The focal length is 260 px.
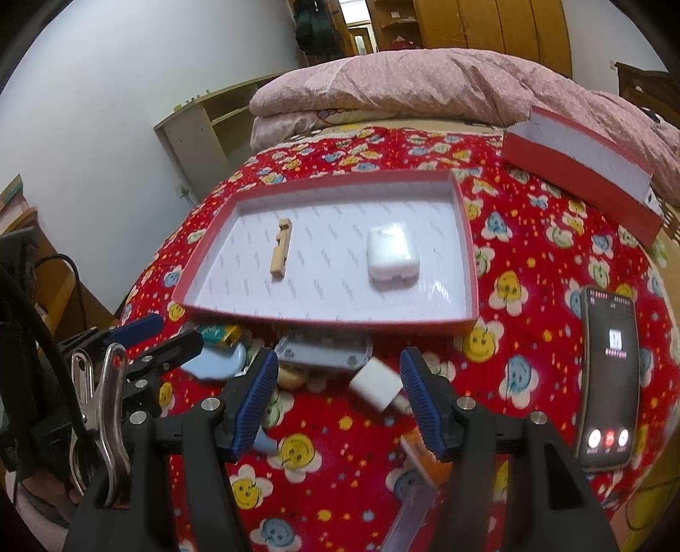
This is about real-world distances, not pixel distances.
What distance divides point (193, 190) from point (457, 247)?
5.450 ft

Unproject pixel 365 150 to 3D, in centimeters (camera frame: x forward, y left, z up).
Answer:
(42.4, -4.5, 24.1)

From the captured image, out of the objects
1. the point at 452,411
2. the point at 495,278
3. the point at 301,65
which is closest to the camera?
the point at 452,411

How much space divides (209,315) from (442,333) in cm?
20.7

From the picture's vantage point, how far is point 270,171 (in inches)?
18.29

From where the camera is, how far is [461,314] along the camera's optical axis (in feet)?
0.617

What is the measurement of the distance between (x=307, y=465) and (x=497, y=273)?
0.712 feet

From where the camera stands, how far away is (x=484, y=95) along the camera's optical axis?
467 mm

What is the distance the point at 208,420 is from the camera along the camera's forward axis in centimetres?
6.5

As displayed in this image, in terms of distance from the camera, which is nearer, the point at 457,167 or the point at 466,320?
the point at 466,320

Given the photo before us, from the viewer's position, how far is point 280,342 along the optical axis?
190mm

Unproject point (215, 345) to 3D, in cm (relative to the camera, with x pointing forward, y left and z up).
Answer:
(20.7, 10.9, -5.2)

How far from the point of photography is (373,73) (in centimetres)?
57.2

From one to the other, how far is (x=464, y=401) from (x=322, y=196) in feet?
0.914

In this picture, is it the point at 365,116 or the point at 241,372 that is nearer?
the point at 241,372

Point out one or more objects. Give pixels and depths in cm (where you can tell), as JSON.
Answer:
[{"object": "phone", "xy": [607, 382]}, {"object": "white cube charger", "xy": [376, 382], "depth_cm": 15.7}]

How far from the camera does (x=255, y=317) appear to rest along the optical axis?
20.0 centimetres

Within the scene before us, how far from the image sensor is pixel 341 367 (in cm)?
16.9
